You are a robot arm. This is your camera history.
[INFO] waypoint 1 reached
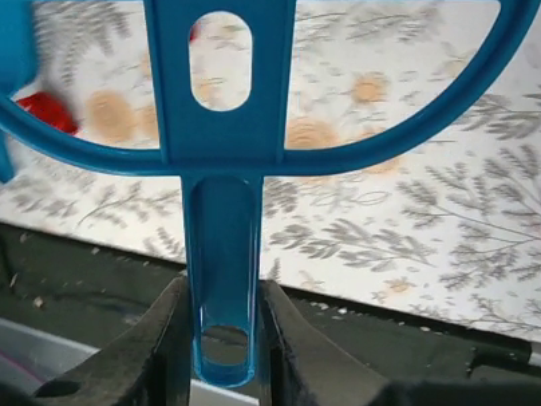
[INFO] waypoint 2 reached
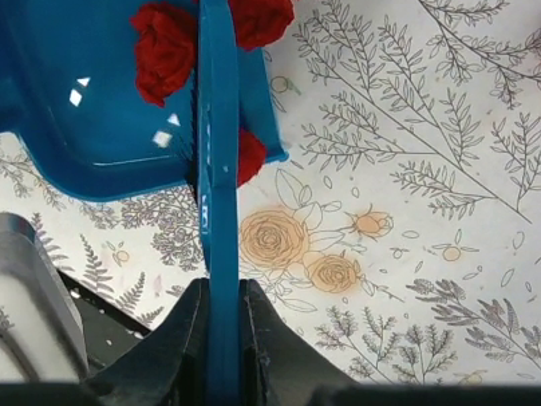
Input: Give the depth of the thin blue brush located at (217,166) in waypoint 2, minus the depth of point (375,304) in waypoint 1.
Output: -23.5 centimeters
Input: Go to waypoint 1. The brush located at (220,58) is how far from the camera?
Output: 32.7 centimeters
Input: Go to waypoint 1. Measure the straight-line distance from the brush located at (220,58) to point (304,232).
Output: 12.9 centimeters
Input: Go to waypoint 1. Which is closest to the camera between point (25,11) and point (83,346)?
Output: point (25,11)
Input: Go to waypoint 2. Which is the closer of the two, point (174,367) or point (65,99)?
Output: point (174,367)
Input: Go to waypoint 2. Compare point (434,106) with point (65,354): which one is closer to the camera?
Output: point (65,354)
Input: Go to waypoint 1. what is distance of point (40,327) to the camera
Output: 51.3 centimeters
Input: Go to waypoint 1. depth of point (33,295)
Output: 49.2 centimeters
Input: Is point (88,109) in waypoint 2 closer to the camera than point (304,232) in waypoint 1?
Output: yes
